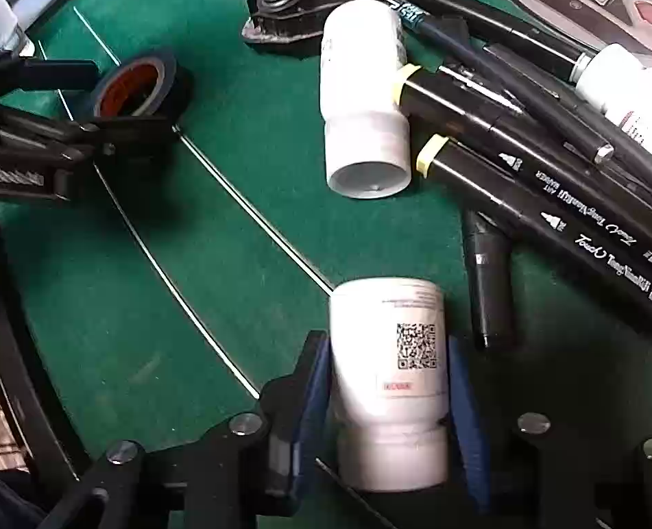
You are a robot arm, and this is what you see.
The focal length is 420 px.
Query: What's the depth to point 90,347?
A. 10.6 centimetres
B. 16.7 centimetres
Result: B
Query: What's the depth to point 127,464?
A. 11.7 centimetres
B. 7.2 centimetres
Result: B
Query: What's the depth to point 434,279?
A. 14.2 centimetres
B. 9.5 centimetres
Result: A
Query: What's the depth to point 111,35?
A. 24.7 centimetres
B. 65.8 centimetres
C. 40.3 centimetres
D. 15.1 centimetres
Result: A
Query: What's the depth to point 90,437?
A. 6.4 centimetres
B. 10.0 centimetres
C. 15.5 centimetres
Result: C
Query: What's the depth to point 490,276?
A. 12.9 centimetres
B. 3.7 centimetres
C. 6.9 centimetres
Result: A
